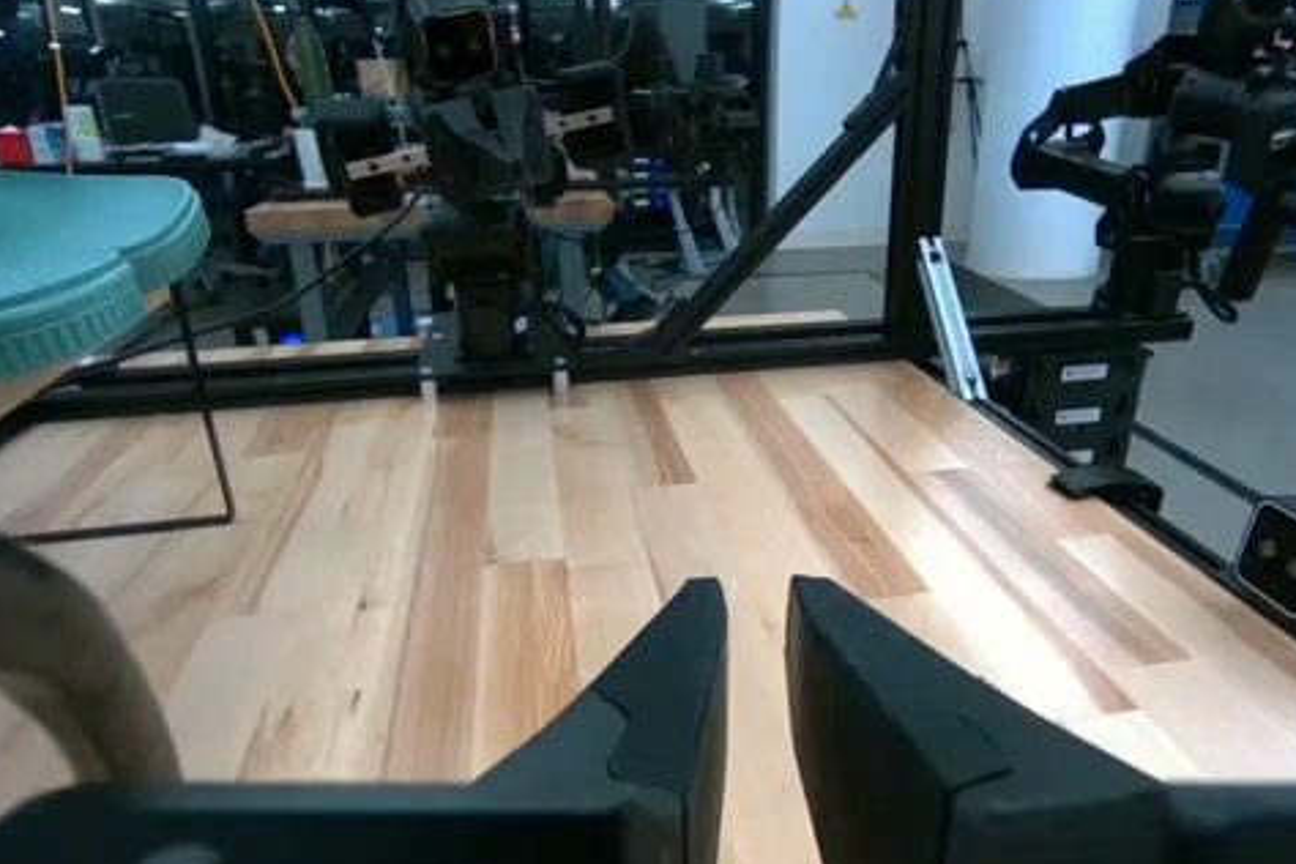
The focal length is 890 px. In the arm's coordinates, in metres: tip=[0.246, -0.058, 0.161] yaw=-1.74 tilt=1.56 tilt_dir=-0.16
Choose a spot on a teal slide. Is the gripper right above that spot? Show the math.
Teal slide: pixel (1, 258)
Going straight down, the gripper lands: below the picture
Gap right in the picture: about -0.263 m
Gap up in the picture: about 0.231 m
Picture right, in the arm's axes = (cos(yaw), sin(yaw)) = (cos(-1.74), sin(-1.74)) = (-0.168, -0.986)
Picture up, in the arm's axes = (-sin(yaw), cos(yaw)) = (0.986, -0.168)
Move = gap right * picture right + gap up * picture up = -0.263 * (-0.168, -0.986) + 0.231 * (0.986, -0.168) = (0.272, 0.221) m
Target = tip + move = (0.246, -0.058) + (0.272, 0.221) = (0.518, 0.163) m
Distance to move = sqrt(0.272^2 + 0.221^2) = 0.350 m
Lined up (within 0.02 m)? 0.350 >= 0.02, so no
